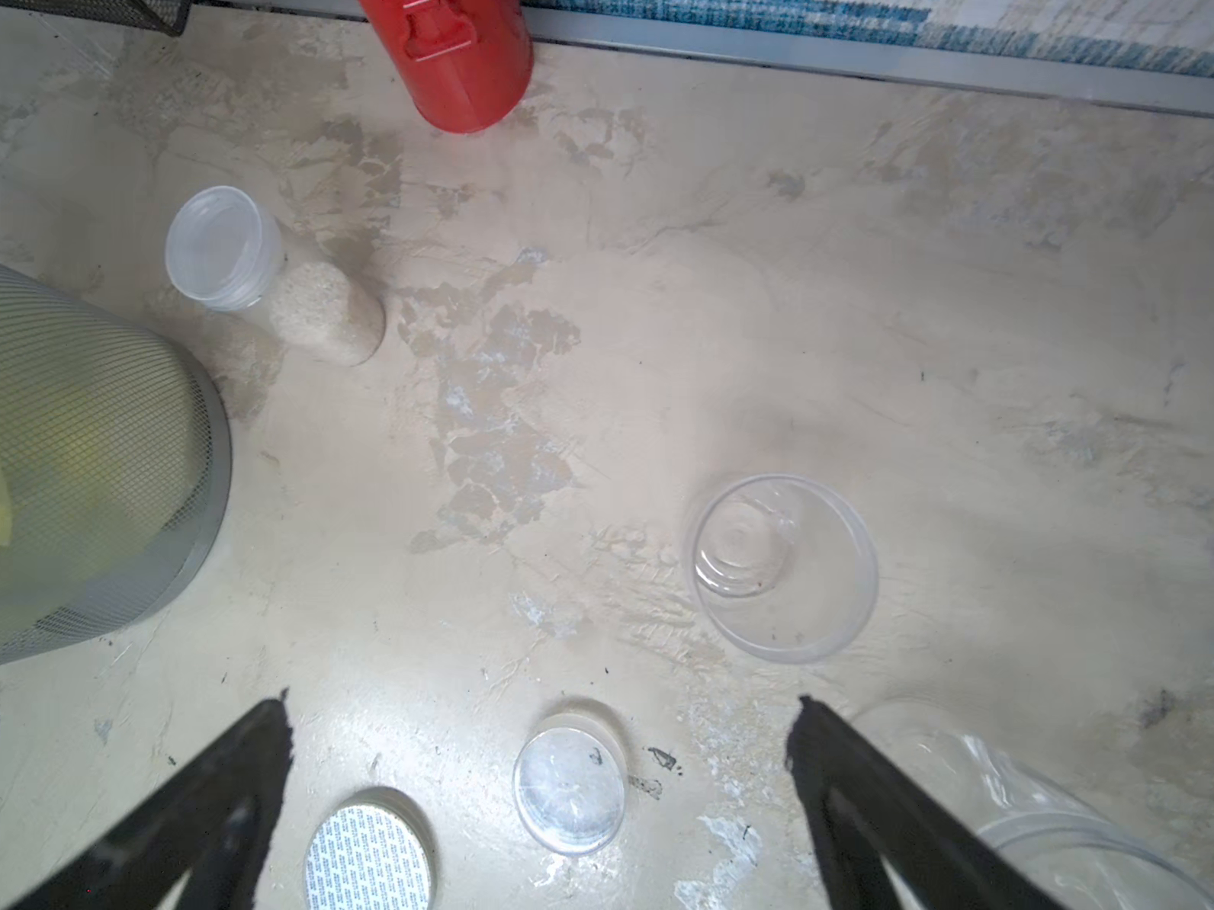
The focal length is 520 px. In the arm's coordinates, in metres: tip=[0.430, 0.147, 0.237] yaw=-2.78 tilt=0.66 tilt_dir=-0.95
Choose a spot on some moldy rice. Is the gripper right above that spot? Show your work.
Moldy rice: at (325, 311)
Going straight down, the gripper lands at: (617, 607)
Offset right in the image ~ -0.162 m
Offset up in the image ~ 0.157 m
Image right, in the arm's axes = (cos(yaw), sin(yaw)) = (cos(-2.78), sin(-2.78)) = (-0.935, -0.354)
Image up, in the arm's axes = (-sin(yaw), cos(yaw)) = (0.354, -0.935)
Move = offset right * image right + offset up * image up = -0.162 * (-0.935, -0.354) + 0.157 * (0.354, -0.935) = (0.207, -0.089) m
New position = tip + move = (0.430, 0.147) + (0.207, -0.089) = (0.637, 0.058) m
Distance to move = sqrt(0.207**2 + (-0.089)**2) = 0.225 m
Lined up (within 0.02 m)? 0.225 >= 0.02, so no
